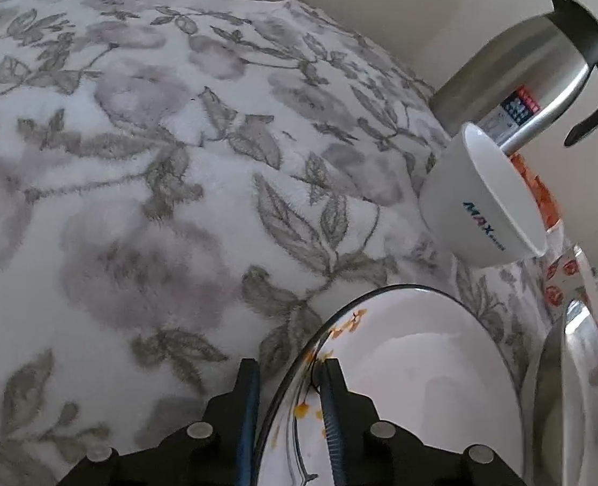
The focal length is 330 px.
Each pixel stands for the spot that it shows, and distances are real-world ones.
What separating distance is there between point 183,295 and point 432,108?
382mm

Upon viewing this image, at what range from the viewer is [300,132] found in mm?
211

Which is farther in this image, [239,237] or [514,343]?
[514,343]

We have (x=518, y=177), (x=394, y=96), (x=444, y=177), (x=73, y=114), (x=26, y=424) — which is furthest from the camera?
(x=394, y=96)

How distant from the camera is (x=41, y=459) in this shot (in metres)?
0.07

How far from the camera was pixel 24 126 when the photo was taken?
0.12m

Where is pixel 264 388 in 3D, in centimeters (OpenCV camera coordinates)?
(-1.4, 5.8, 12.1)

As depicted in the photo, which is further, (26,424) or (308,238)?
(308,238)

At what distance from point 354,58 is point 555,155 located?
1.392 feet

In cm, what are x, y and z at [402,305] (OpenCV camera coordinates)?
(4.9, 2.8, 14.6)

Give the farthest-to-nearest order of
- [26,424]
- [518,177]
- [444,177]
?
[518,177] > [444,177] > [26,424]

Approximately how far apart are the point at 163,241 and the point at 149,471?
9.5cm

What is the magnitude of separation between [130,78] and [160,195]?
3.76 inches

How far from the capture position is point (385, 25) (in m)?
0.41

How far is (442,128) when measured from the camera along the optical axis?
360mm

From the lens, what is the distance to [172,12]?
0.23m

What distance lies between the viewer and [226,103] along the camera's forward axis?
0.631ft

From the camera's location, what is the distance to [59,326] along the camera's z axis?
9.4cm

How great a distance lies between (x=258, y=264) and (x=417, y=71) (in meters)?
0.46

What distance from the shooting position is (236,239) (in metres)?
0.15

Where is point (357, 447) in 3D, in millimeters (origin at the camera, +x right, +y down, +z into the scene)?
(15, 50, 69)

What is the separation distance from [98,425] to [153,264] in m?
0.07
